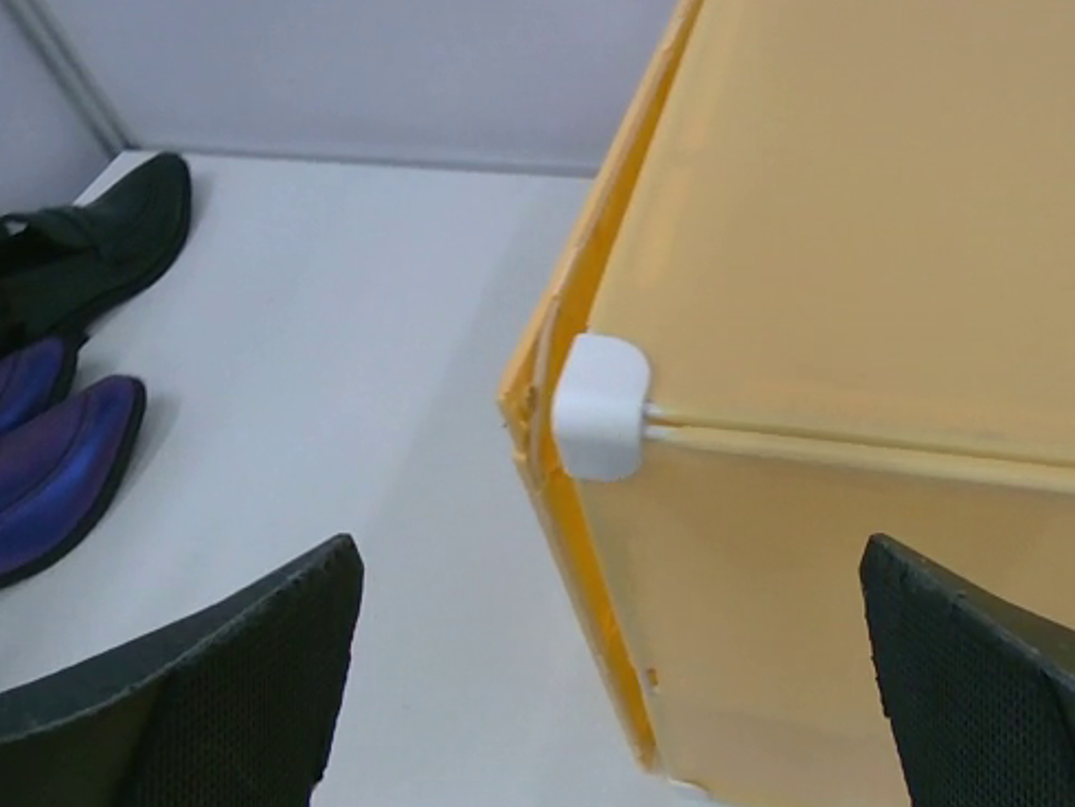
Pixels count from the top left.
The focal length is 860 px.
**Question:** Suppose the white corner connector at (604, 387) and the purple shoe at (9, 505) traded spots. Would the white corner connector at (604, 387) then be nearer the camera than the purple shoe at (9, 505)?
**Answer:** no

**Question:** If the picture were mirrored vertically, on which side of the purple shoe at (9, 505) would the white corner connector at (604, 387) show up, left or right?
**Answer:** right

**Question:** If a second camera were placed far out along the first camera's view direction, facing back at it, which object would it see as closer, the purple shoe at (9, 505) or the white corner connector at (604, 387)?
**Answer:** the purple shoe

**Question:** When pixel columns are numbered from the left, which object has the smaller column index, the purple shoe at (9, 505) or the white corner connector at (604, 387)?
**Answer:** the purple shoe

